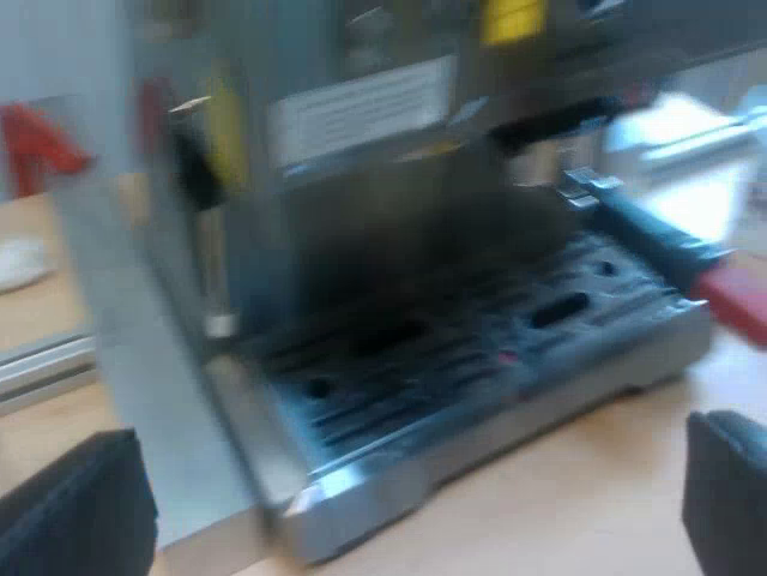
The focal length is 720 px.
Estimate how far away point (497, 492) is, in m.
0.44
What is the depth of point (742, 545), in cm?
10.2
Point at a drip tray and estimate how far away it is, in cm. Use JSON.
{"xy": [381, 402], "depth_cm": 41.5}
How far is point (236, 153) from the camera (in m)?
0.27
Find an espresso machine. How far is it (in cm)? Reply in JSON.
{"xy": [400, 294], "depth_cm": 48.5}
